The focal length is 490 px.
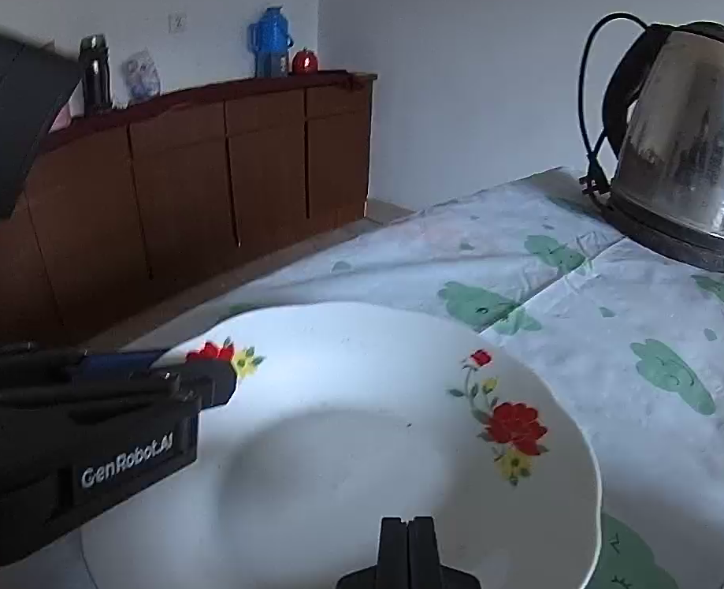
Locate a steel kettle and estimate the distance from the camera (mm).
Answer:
(693, 139), 368 mm

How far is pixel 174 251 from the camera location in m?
1.812

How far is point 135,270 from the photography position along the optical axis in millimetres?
1703

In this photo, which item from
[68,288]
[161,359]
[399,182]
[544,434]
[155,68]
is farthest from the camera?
[399,182]

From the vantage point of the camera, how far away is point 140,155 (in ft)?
5.104

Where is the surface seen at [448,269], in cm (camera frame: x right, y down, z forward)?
(5.9, -1.8, 32.9)

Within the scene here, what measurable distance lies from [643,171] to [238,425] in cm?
43.7

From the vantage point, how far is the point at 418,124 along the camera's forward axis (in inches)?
84.68

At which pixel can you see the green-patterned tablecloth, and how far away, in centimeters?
(670, 352), 25.7 centimeters

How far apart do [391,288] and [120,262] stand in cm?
162.8

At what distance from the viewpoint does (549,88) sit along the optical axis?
1.649 meters

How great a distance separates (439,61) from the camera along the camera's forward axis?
76.29 inches

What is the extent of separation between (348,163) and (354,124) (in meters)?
0.197

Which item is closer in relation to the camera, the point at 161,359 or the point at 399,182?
the point at 161,359

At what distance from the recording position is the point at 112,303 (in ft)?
5.459

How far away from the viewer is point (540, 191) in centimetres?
51.1

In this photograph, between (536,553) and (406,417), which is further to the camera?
(406,417)

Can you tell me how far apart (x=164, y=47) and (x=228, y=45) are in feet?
1.085

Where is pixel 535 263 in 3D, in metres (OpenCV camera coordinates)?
(0.127, -0.026, 0.345)
